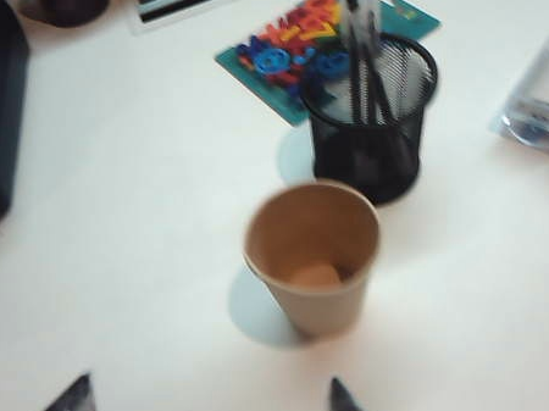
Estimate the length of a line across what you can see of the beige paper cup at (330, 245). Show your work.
Physical size ≈ 7.3 cm
Edges: (271, 292), (375, 211)
Size in pixels = √((375 − 271)² + (292 − 211)²) = 132 px
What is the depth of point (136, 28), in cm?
59.3
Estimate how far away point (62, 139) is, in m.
0.51
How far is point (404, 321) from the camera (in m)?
0.36
